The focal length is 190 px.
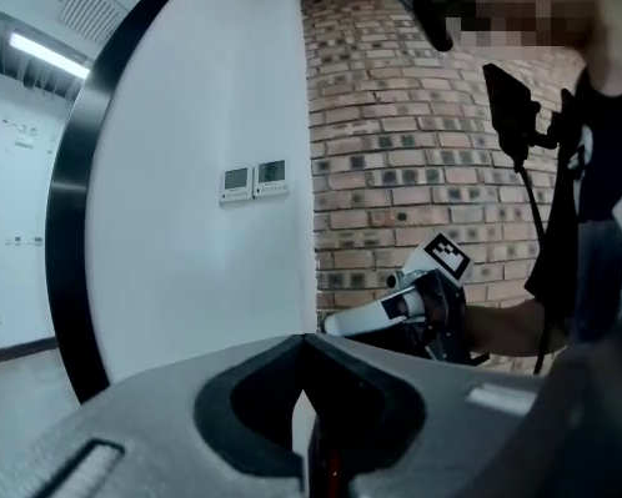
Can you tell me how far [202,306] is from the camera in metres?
0.37

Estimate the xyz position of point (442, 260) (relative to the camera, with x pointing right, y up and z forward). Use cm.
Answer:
(14.6, -1.3, 18.7)

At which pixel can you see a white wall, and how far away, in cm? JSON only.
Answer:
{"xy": [194, 280], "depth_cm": 35.5}

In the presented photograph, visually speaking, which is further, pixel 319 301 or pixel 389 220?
pixel 319 301

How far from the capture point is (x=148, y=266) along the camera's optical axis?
0.833ft

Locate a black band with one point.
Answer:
(74, 219)

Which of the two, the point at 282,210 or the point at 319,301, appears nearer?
the point at 282,210

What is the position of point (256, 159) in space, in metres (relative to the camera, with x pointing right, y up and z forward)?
(-0.131, 0.218, 0.419)

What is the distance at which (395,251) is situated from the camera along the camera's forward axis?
21.08 inches

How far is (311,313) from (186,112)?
1.965 ft

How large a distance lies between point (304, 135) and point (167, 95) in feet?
1.24

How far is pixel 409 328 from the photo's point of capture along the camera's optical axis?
177mm

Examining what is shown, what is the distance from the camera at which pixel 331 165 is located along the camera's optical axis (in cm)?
57.0

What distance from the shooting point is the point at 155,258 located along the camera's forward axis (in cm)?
26.9

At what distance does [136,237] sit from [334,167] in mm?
542

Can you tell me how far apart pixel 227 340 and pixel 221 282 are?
0.16 meters

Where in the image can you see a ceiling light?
(50, 56)

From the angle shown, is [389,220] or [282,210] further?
[389,220]

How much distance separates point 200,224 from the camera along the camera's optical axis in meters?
0.38

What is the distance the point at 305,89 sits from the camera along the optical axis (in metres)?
0.56
